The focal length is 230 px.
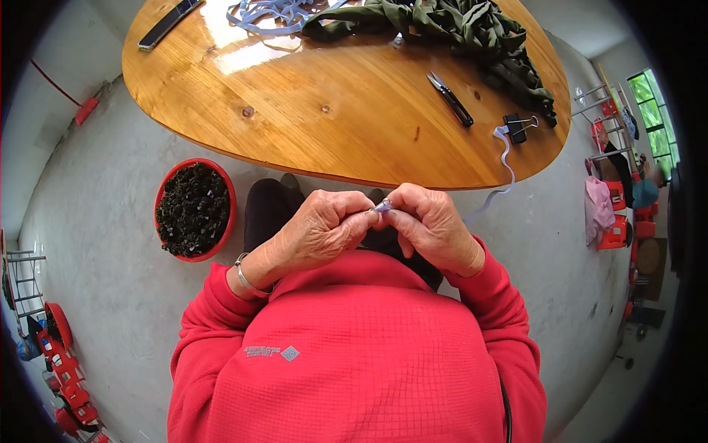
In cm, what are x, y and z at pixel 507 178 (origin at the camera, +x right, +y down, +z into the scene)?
(26.5, -6.5, 28.1)

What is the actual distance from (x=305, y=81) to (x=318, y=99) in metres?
0.04

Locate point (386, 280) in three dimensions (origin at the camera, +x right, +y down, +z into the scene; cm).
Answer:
(6.0, 7.7, 27.8)

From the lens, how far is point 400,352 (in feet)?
0.55

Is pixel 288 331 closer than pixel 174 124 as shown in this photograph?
Yes

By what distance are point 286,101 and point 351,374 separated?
0.30 metres

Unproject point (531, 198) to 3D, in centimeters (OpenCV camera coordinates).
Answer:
(120.9, -13.5, 103.5)

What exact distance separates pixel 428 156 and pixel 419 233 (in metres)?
0.12

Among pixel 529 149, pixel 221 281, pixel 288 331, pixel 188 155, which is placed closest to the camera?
pixel 288 331

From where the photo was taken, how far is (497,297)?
0.22 meters

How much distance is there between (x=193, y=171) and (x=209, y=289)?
77.7 cm

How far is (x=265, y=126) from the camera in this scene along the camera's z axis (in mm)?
254

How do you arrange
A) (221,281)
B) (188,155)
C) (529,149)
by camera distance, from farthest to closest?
(188,155) → (529,149) → (221,281)

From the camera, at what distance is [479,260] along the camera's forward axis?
0.671 feet

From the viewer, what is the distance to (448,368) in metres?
0.16

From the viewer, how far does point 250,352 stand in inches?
6.39

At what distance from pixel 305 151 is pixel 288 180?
680 millimetres

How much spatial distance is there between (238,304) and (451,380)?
0.773 ft

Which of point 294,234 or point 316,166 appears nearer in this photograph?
point 294,234

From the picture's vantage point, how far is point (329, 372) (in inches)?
5.87

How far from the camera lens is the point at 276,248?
207 millimetres

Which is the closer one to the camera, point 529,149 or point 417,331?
point 417,331

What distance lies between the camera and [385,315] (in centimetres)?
20.4
